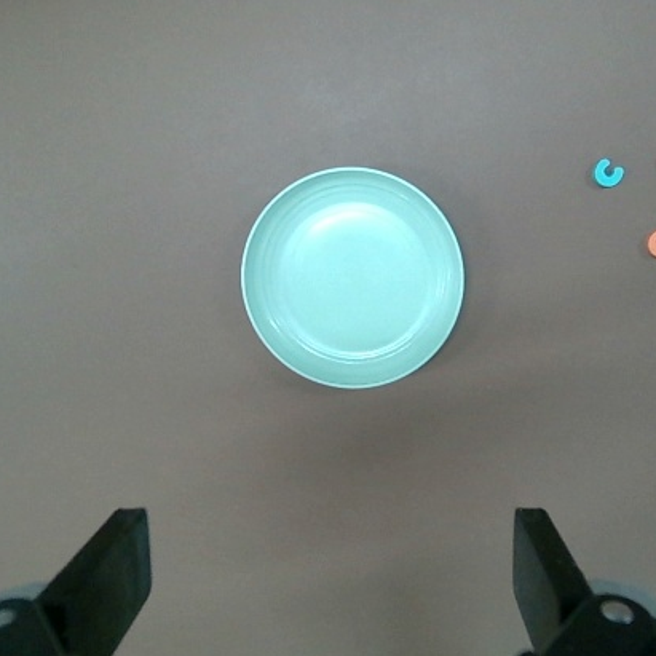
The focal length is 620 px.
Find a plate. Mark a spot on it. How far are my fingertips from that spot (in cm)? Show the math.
Where the fingertips would meet: pixel (333, 521), depth ≈ 16.4 cm
Plate: pixel (351, 281), depth ≈ 56.7 cm
Ahead = object depth - fingertip depth = 56.7 - 16.4 = 40.3 cm
Right of the fingertips ≈ -0.8 cm
Down from the fingertips ≈ -6.8 cm
Distance = √(ahead² + right² + down²) = √(40.3² + (-0.8)² + (-6.8)²) = 40.9 cm
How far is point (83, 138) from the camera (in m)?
0.565
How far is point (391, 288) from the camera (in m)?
0.566
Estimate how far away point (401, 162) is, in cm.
55.6
